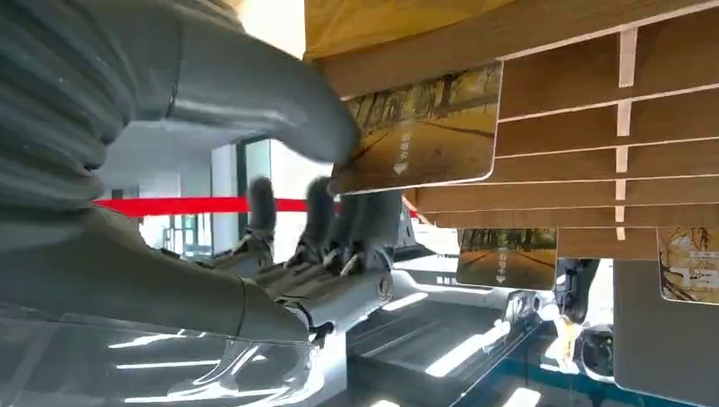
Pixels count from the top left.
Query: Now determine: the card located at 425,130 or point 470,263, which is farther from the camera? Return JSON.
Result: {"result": "point 470,263"}
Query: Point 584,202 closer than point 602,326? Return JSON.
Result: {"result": true}
